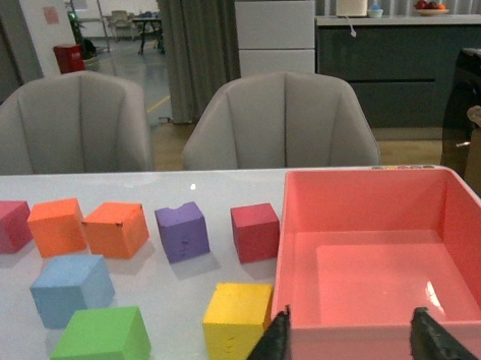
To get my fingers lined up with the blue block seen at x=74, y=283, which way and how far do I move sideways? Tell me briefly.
Best guess: 10.0 inches left.
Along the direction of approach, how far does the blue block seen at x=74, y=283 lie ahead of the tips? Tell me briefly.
10.7 inches in the pointing direction.
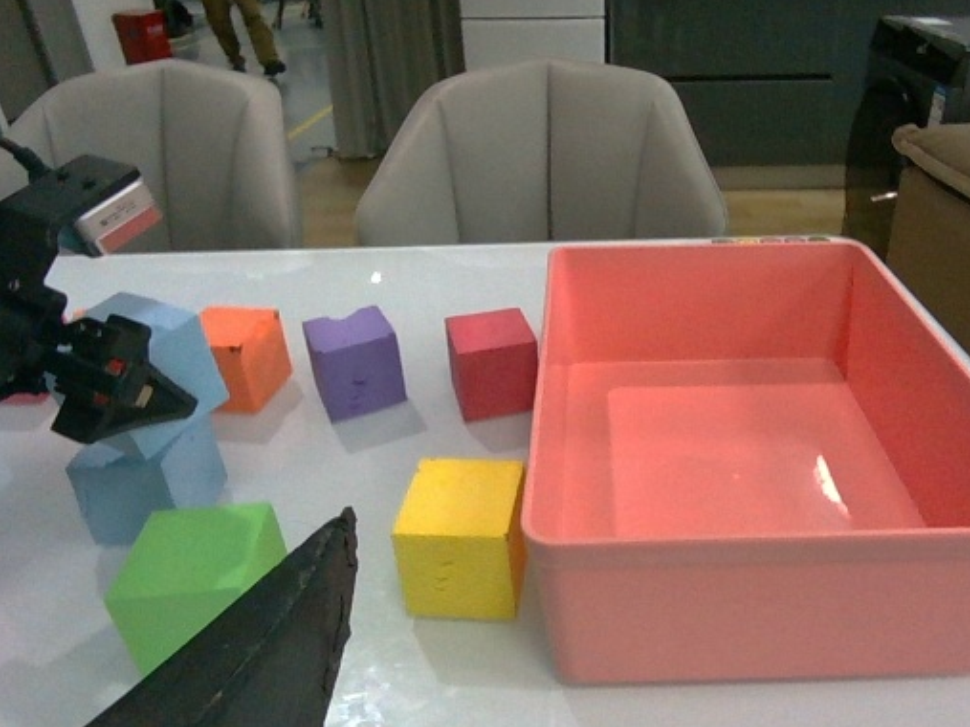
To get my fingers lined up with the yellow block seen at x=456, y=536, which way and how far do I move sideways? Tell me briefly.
Best guess: 2.7 inches left.
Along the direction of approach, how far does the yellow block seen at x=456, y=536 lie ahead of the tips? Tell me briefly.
8.2 inches in the pointing direction.
